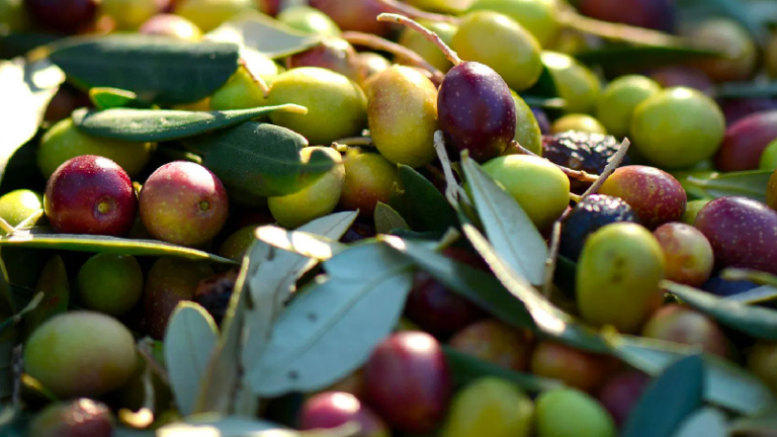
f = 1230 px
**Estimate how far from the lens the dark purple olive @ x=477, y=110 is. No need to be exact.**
9 inches

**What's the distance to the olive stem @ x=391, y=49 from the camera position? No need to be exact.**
10 inches

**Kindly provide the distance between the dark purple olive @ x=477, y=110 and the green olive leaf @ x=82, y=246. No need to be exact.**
3 inches

